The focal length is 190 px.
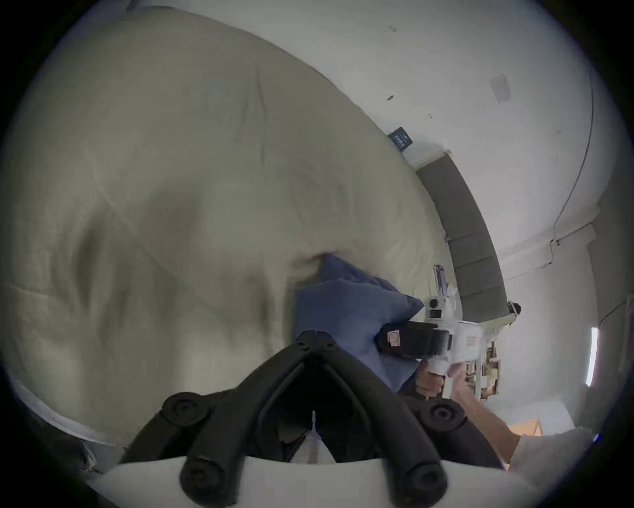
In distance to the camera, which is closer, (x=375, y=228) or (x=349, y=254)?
(x=349, y=254)

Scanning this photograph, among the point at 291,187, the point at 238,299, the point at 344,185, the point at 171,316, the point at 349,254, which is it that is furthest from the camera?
the point at 344,185

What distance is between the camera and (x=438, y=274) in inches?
25.86

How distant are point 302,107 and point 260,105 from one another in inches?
5.08

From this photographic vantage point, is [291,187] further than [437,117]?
No

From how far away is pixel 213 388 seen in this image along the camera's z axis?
3.96 inches

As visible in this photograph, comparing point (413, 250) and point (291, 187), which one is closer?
point (291, 187)

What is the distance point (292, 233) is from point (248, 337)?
0.111m

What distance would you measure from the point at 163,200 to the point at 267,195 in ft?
0.338

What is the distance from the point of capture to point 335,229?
249 millimetres

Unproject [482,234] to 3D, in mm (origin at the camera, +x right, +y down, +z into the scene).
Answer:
(920, -113, 779)

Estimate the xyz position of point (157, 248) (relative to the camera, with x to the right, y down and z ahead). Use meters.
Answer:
(-0.115, -0.005, 0.102)

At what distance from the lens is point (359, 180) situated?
0.358 m

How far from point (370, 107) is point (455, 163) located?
0.914 m

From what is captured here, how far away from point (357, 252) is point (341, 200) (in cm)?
8.4

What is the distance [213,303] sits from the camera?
0.123 meters

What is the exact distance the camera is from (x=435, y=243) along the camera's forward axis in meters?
0.751

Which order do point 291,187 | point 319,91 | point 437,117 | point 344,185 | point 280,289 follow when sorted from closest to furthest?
point 280,289 → point 291,187 → point 344,185 → point 319,91 → point 437,117

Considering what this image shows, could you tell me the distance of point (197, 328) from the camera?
4.31 inches

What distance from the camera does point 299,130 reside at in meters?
0.267

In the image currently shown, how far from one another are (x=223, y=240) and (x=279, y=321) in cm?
8.5

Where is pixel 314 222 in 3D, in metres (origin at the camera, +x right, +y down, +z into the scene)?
(-0.004, -0.039, 0.223)

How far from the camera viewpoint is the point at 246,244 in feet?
0.512
